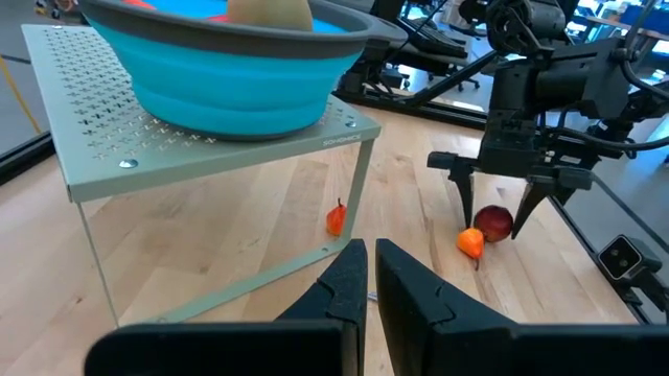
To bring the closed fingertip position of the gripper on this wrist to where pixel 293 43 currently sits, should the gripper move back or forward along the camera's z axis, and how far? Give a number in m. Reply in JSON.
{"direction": "forward", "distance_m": 0.063}

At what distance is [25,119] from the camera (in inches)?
79.89

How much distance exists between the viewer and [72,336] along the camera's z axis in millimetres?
253

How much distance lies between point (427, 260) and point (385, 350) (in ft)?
0.434

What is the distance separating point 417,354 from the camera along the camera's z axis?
0.217ft

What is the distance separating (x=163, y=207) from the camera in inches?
15.16

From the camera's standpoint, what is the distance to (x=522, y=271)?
405 millimetres

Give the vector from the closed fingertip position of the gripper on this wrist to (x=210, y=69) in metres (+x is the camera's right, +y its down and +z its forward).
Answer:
(-0.077, -0.083, 0.067)

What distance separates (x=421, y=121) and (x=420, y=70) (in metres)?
0.418

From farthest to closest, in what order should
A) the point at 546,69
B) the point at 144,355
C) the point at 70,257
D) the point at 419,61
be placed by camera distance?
the point at 419,61, the point at 546,69, the point at 70,257, the point at 144,355

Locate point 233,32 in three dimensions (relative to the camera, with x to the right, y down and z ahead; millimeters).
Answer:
(-49, -75, 159)

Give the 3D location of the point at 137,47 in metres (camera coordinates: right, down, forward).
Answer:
(-0.104, -0.075, 0.175)

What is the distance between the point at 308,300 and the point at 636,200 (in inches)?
129.39

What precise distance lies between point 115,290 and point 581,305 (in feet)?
1.560

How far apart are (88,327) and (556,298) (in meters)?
0.456

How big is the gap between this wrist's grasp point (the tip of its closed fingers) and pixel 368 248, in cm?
27.9

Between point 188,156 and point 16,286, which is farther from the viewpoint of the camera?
point 16,286

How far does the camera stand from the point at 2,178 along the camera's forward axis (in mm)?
374

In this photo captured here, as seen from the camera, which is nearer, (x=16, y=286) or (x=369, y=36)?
(x=369, y=36)

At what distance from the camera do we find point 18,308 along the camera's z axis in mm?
264

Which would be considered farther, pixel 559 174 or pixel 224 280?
pixel 559 174

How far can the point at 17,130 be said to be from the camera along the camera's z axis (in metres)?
1.925

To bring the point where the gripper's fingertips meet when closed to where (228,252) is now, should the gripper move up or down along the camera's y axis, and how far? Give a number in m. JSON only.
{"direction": "down", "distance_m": 0.044}

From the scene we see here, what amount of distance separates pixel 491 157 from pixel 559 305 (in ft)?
0.590

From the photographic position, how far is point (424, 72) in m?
1.084

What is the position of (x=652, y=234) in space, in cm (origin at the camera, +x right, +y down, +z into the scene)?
(199.1, 27.3, 211.1)

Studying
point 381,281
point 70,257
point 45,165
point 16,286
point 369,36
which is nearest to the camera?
point 381,281
